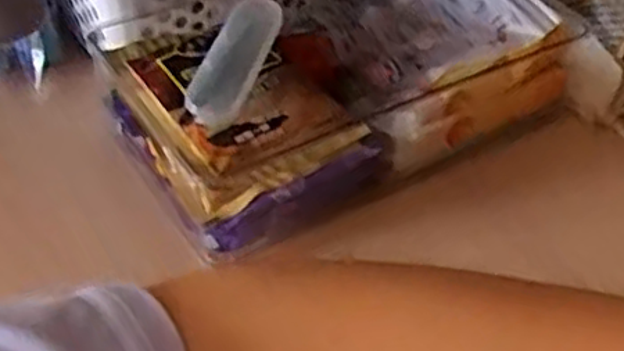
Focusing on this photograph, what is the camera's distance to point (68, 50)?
1.743ft

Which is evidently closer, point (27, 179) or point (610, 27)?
point (610, 27)

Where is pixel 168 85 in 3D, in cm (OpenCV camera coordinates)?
(-7.5, -4.7, 45.8)

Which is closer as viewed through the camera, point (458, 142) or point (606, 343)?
point (606, 343)

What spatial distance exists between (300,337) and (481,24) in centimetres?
30.8

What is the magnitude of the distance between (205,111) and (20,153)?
14.3 centimetres

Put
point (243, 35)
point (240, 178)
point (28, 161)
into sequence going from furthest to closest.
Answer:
point (28, 161) > point (243, 35) > point (240, 178)

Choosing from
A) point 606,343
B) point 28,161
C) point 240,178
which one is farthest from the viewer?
point 28,161

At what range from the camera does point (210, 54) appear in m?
0.454

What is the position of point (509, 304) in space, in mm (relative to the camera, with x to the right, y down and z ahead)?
(56, 36, 249)

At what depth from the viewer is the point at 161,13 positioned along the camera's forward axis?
1.588ft

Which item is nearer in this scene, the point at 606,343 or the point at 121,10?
the point at 606,343

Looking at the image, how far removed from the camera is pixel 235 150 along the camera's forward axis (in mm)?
417

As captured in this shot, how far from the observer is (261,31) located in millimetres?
460

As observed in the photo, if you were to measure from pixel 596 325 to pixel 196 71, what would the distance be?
256mm

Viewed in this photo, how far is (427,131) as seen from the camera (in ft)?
1.483

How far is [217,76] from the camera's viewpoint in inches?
17.44

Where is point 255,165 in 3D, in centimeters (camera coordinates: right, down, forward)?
(-2.6, -0.5, 40.7)

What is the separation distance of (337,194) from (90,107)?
0.500 ft

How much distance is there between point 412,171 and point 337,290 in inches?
9.11

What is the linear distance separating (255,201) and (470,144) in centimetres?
13.2

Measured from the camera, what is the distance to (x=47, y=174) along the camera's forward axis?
519 mm

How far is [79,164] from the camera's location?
51.4cm
